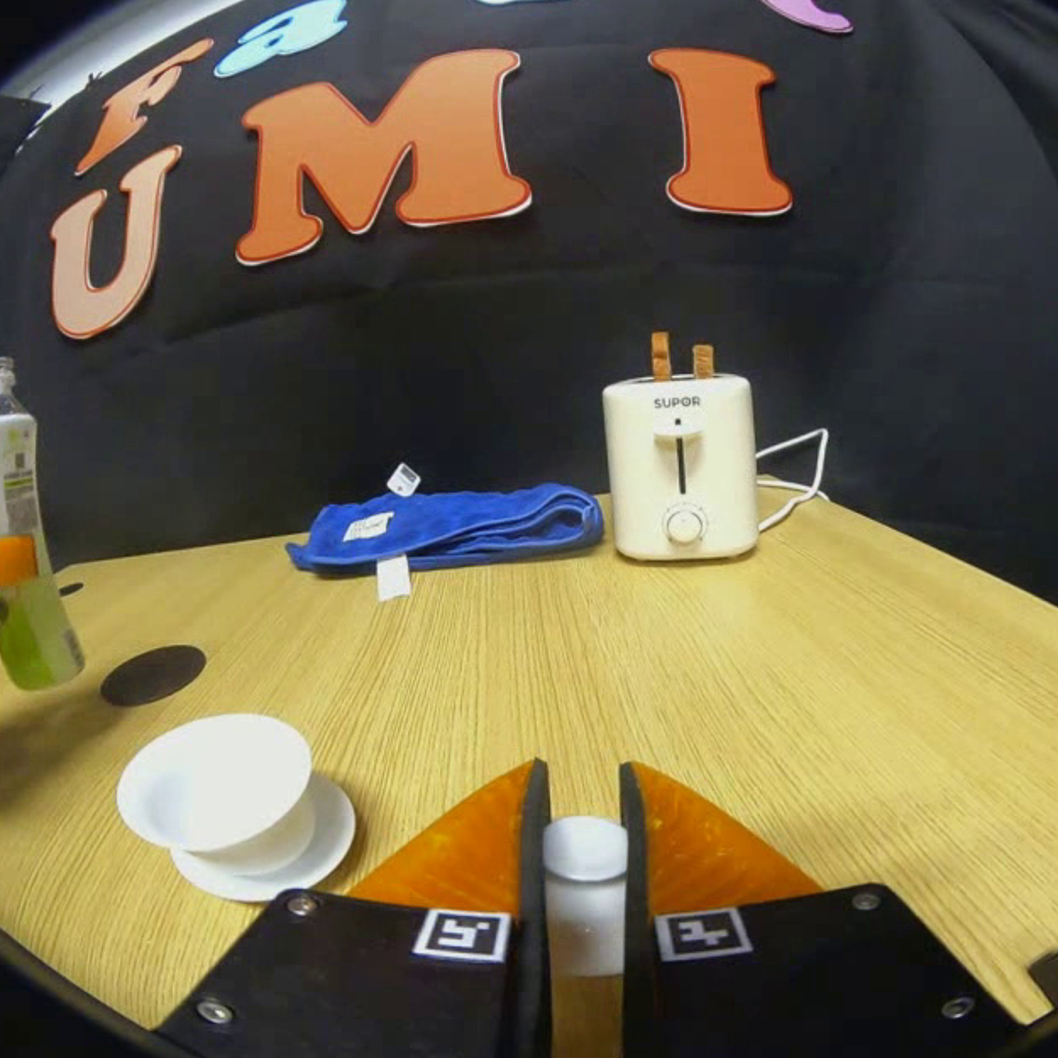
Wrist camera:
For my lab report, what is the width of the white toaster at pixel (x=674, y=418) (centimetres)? Around 12.3 cm across.
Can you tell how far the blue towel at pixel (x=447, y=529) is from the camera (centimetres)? Looks like 53.9 cm.
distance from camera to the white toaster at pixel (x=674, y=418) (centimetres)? 41.9 cm, roughly.
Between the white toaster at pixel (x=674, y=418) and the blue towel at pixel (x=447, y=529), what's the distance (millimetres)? Straight line: 258 mm.
